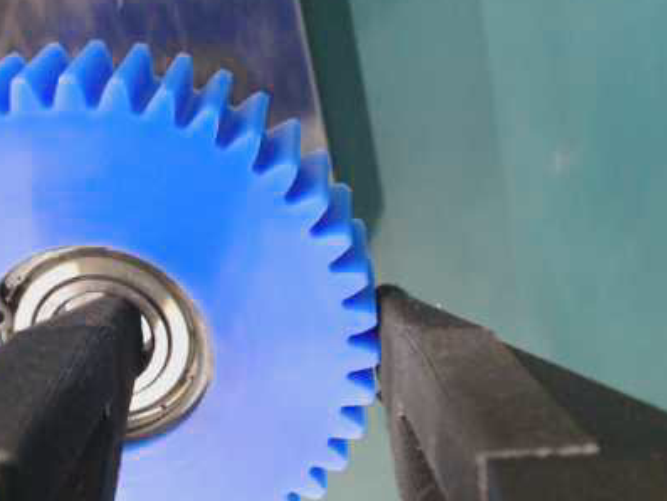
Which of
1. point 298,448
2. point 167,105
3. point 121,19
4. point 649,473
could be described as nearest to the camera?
point 649,473

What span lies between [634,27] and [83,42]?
12.3 cm

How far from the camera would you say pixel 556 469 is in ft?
0.293

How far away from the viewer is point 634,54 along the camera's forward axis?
0.256 metres

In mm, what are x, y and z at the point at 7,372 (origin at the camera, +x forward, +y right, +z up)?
(110, -33, -13)

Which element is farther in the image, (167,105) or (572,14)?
(572,14)

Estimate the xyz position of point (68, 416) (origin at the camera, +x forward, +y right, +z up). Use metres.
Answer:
(0.109, -0.027, -0.017)

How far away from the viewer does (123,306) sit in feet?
0.460

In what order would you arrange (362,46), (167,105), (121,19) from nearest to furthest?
(167,105)
(121,19)
(362,46)

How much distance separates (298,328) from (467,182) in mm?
122

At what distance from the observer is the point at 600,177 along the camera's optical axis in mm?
267

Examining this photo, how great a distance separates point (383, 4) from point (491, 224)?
60 millimetres

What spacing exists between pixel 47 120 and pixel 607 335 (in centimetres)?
18.2

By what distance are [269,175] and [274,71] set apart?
0.094m

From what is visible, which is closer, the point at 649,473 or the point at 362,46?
the point at 649,473

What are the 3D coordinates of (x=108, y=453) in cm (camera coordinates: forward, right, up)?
(13.1, -2.7, -2.5)

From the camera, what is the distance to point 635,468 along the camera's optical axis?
0.293ft

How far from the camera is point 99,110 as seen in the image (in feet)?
0.460

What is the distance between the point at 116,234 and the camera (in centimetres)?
14.8

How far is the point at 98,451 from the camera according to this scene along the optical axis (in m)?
0.128

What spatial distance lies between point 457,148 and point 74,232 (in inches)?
5.29

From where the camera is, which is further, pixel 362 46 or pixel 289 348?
pixel 362 46

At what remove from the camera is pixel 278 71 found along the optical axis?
235 mm
